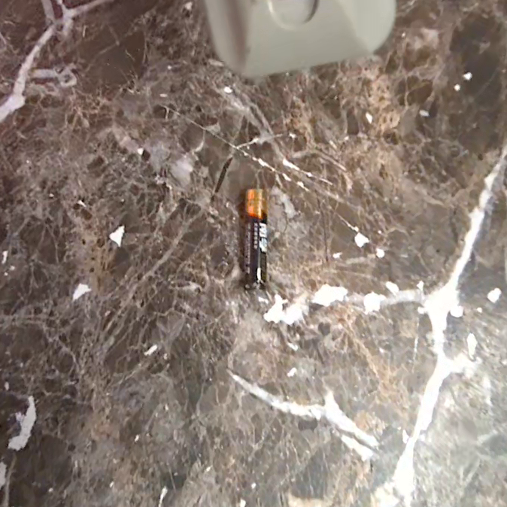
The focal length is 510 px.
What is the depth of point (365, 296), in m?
0.233
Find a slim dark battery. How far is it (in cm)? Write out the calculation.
Pixel: (256, 210)
Endpoints: (255, 188), (255, 288)
Span in pixels = 288 - 188 = 100 px
Actual span ≈ 4.2 cm
Distance from the camera = focal length * actual span / span in pixels = 510 * 4.2 / 100 = 21.4 cm
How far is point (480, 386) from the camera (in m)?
0.229
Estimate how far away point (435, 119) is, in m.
0.247
